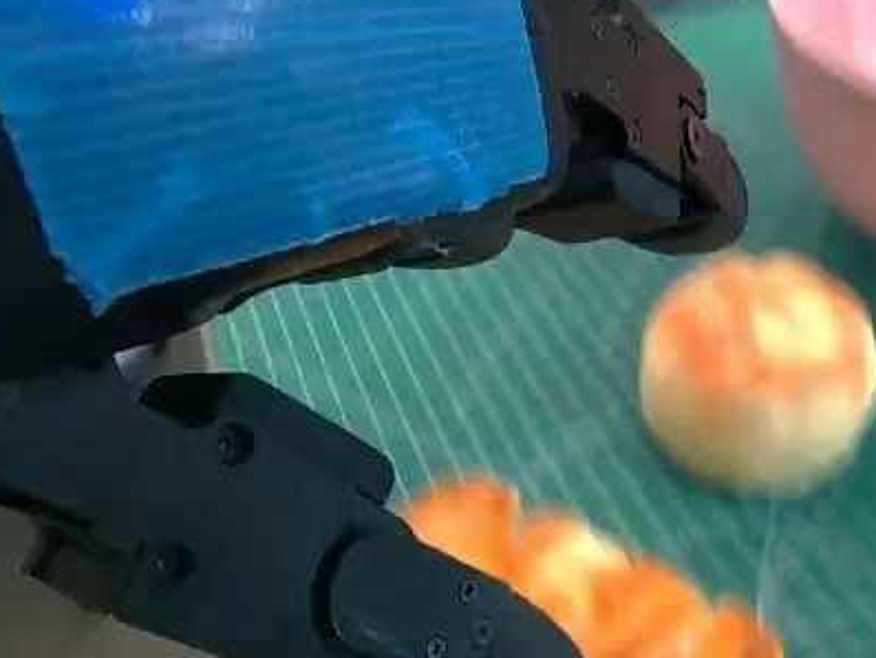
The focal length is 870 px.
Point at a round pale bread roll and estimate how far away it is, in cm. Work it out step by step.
Position in the image: (760, 372)
Edge pixels: (759, 257), (759, 493)
Span in pixels = 493 − 257 = 236 px
Actual span ≈ 7.3 cm
Depth = focal length × actual span ÷ span in pixels = 870 × 7.3 ÷ 236 = 26.9 cm
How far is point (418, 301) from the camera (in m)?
0.343
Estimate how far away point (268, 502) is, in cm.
8.7
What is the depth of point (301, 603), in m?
0.090
